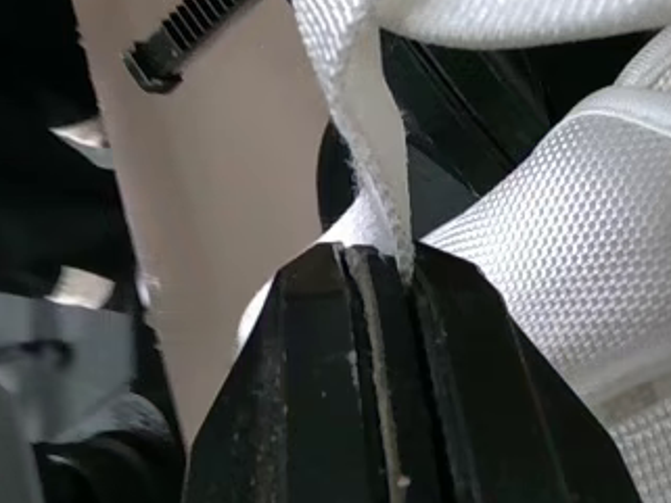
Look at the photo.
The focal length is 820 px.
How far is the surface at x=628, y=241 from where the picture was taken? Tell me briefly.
The surface at x=628, y=241 sits 10.2 cm from the camera.
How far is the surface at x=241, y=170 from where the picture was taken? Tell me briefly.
The surface at x=241, y=170 sits 20.3 cm from the camera.
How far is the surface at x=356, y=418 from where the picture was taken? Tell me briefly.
The surface at x=356, y=418 sits 6.3 cm from the camera.
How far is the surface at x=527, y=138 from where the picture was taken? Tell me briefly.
The surface at x=527, y=138 sits 13.1 cm from the camera.
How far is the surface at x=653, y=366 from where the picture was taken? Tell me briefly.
The surface at x=653, y=366 sits 9.7 cm from the camera.
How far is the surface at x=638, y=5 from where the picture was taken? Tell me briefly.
The surface at x=638, y=5 sits 6.8 cm from the camera.
